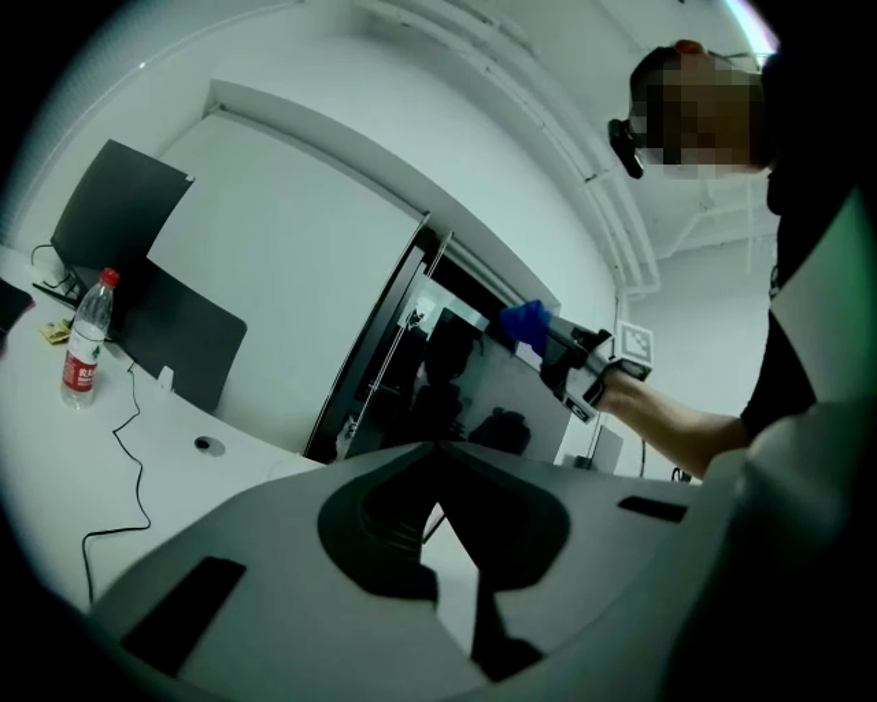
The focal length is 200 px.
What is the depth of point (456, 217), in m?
0.810
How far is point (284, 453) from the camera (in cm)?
40.8
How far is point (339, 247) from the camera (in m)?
0.659
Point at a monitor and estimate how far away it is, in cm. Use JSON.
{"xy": [473, 391], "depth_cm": 44.9}
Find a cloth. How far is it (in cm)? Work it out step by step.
Location: (524, 322)
Edges: (516, 342), (540, 302)
Apparent size = sqrt((540 - 516)^2 + (342 - 302)^2) = 47 px
Actual size ≈ 8.5 cm
Depth = focal length * actual size / apparent size = 200 * 8.5 / 47 = 36.2 cm
